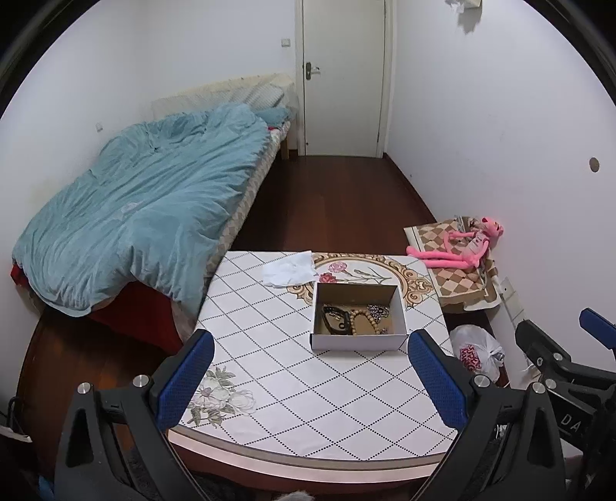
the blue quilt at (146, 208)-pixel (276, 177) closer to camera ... The blue quilt at (146, 208)
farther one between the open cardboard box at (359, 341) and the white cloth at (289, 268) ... The white cloth
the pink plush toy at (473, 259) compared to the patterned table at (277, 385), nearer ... The patterned table
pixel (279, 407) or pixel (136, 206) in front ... Pixel (279, 407)
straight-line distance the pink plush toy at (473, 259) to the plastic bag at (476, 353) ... 373 mm
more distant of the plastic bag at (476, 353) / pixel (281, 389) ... The plastic bag at (476, 353)
